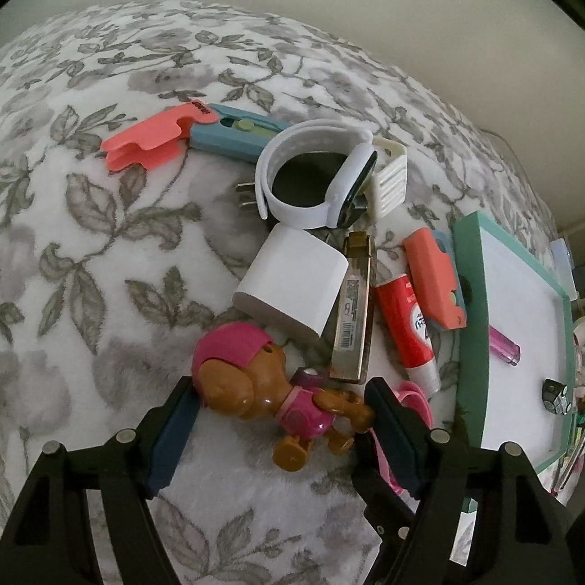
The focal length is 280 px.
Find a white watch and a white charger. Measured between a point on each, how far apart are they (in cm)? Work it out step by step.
White watch: pixel (313, 180), depth ≈ 13.4 cm
White charger: pixel (295, 281), depth ≈ 12.0 cm
Gap in the image plane ≈ 5.7 cm
Depth gap = 13.4 - 12.0 = 1.4 cm
Distance = √(gap in the image plane² + depth gap²) = √(5.7² + 1.4²) = 5.9 cm
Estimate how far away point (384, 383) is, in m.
0.101
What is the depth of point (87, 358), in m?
0.109
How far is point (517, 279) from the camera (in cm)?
22.3
